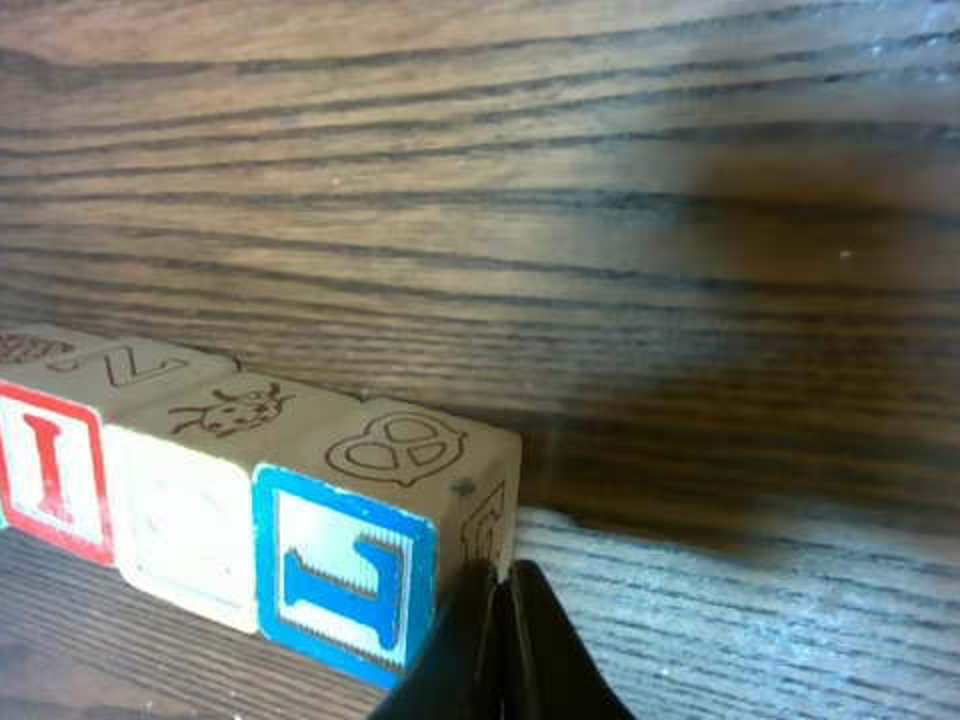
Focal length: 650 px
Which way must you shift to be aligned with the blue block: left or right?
left

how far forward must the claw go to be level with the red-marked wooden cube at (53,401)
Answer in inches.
0.8

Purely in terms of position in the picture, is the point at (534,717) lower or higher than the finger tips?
lower

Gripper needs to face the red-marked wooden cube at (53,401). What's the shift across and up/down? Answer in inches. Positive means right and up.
(-2.9, 0.8)

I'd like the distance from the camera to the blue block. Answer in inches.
3.4

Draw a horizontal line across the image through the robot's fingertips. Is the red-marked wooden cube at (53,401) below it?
no

